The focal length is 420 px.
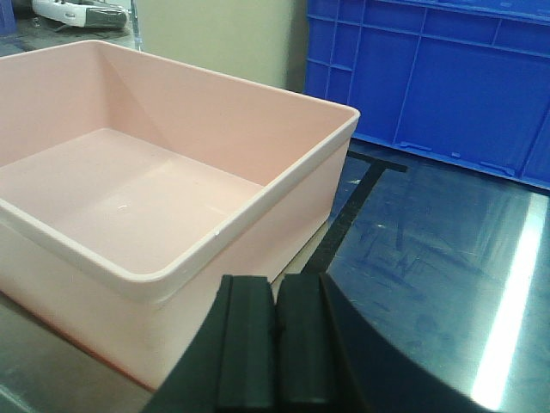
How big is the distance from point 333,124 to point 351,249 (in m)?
0.102

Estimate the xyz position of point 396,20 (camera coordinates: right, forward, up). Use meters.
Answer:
(0.126, 0.437, 0.176)

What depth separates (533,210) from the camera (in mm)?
405

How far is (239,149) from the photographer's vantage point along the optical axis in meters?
0.413

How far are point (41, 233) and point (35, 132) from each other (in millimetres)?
282

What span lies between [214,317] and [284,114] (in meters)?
0.293

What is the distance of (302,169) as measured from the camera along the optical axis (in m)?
0.259

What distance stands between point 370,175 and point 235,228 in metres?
0.256

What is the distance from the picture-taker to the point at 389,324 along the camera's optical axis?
0.894 ft

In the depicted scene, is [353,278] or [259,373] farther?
[353,278]

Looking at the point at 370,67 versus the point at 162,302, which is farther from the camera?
the point at 370,67

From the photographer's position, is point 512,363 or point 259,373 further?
point 512,363

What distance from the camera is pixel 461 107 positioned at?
44.6 cm

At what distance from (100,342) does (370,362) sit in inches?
7.68

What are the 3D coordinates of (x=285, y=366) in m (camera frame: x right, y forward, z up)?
(0.002, 0.080, -0.033)

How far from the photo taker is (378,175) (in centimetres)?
43.4

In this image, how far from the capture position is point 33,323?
0.853 ft

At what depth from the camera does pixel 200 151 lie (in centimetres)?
44.0

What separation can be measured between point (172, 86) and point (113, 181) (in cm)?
11.0

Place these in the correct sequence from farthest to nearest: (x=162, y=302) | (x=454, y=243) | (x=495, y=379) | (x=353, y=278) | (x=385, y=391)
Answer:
(x=454, y=243)
(x=353, y=278)
(x=495, y=379)
(x=162, y=302)
(x=385, y=391)

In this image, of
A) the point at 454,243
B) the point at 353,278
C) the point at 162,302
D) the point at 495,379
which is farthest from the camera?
the point at 454,243

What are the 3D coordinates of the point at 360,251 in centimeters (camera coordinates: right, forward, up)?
(6.7, 32.9, -4.6)

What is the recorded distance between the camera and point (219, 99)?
1.317 ft
